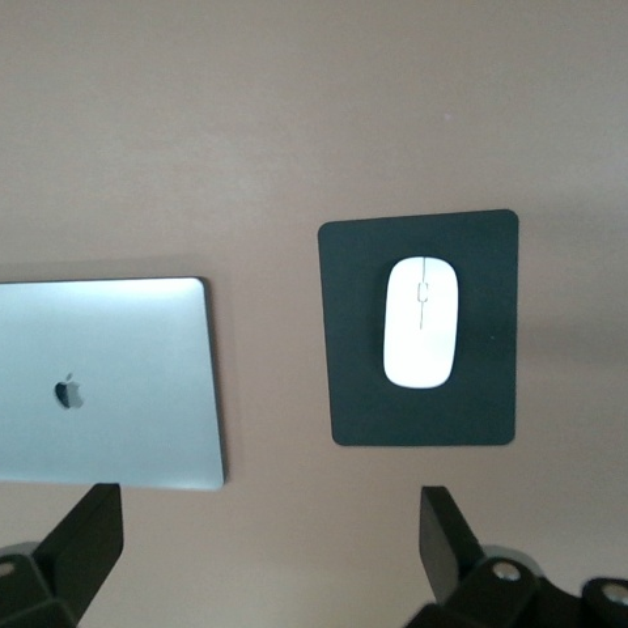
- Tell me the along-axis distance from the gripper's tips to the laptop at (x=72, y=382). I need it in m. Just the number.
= 0.329
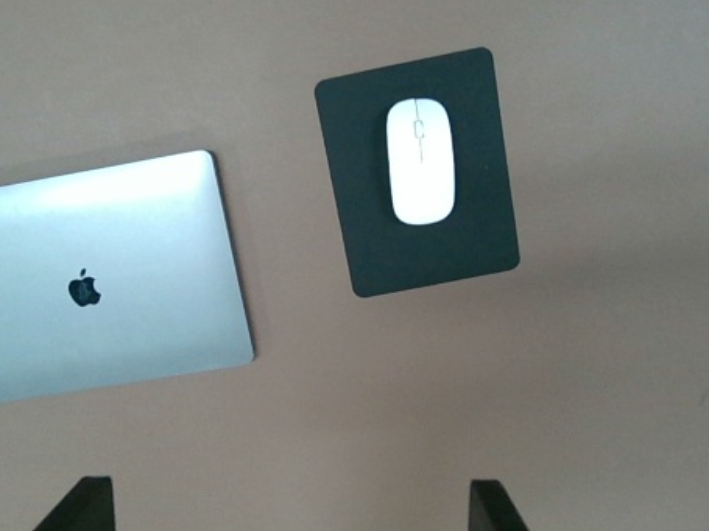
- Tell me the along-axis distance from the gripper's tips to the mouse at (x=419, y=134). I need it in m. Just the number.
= 0.383
